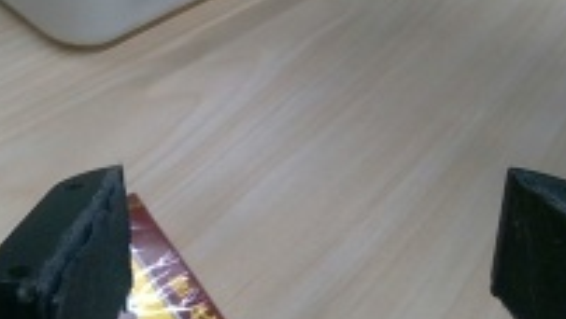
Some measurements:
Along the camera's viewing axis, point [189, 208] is 21.8 cm out.
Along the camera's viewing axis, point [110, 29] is 25.5 cm out.
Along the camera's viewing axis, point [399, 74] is 30.2 cm out.
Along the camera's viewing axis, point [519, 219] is 9.7 cm out.
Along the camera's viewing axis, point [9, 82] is 23.9 cm out.
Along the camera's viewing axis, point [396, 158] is 26.2 cm out.
